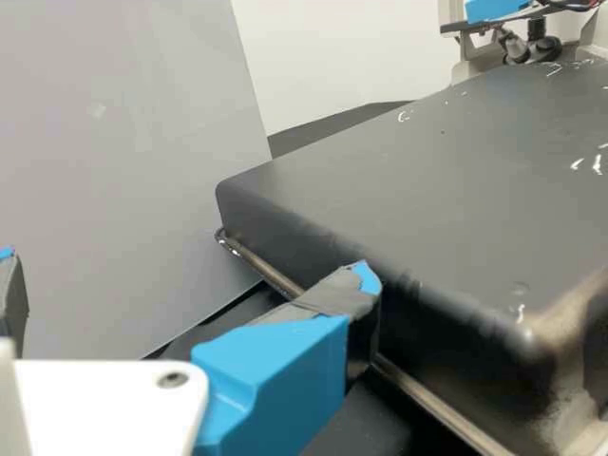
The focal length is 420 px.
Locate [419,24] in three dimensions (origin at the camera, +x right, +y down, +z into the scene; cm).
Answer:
(29.7, -51.8, 108.6)

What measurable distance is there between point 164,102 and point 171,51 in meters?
0.036

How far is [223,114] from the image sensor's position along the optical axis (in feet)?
1.116

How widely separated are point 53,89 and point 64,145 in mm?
34

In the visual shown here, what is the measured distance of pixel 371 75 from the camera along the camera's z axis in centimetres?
122.3

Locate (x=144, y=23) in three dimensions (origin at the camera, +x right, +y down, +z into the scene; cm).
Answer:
(-10.7, -14.1, 29.5)

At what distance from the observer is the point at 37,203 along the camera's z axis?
0.270m

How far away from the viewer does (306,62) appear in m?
1.210

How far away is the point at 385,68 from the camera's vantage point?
1194 mm

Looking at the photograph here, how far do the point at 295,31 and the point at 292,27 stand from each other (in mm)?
16

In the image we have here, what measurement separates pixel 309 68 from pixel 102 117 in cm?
101.8

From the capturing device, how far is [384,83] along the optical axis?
1212 mm

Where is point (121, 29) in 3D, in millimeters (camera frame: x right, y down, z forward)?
(-120, -132, 286)

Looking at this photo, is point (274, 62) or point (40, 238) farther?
point (274, 62)

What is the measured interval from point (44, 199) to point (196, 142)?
0.110 m

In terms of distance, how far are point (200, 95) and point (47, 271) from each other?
16.3 cm

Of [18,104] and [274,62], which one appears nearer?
[18,104]

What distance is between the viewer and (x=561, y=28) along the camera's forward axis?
1.992 ft

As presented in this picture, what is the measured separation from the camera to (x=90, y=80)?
279 mm

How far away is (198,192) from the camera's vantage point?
1.101ft
